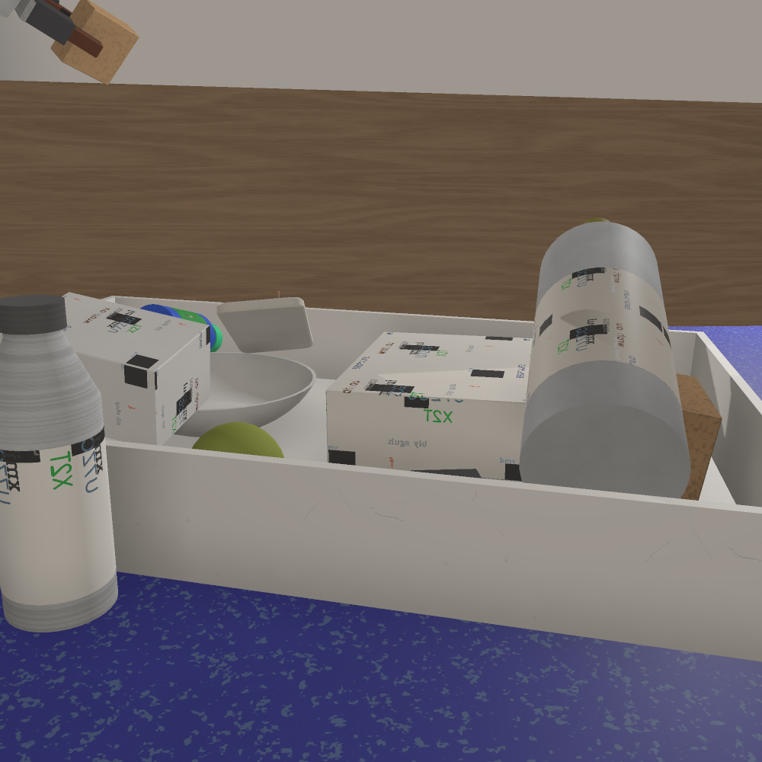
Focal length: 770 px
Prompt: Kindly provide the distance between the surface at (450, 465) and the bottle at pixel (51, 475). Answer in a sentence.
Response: As the crow flies, the surface at (450, 465) to the bottle at pixel (51, 475) is 28.3 centimetres.

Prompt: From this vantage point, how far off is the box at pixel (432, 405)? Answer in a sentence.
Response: From the lens, the box at pixel (432, 405) is about 54.4 centimetres away.

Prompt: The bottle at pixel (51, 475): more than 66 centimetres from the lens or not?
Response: No

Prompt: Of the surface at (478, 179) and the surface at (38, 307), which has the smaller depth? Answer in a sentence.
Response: Between the surface at (478, 179) and the surface at (38, 307), the one more in the foreground is the surface at (38, 307).

